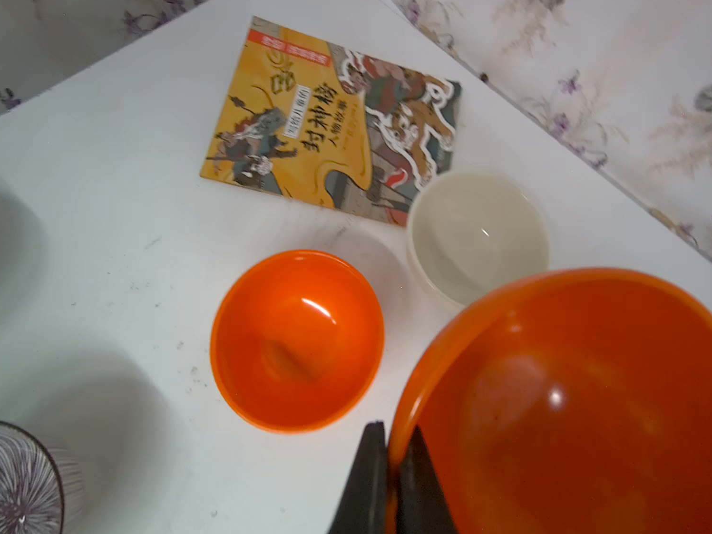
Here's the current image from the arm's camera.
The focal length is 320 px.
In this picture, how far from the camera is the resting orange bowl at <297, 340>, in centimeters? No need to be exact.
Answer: It's roughly 25 cm from the lens.
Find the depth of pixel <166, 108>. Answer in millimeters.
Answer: It's 332 mm away.
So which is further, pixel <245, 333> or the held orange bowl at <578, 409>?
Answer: Pixel <245, 333>.
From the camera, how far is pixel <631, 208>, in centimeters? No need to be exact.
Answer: I'd estimate 33 cm.
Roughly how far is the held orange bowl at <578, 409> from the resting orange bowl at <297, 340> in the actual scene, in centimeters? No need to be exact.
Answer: About 18 cm.
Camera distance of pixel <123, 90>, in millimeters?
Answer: Looks like 335 mm.
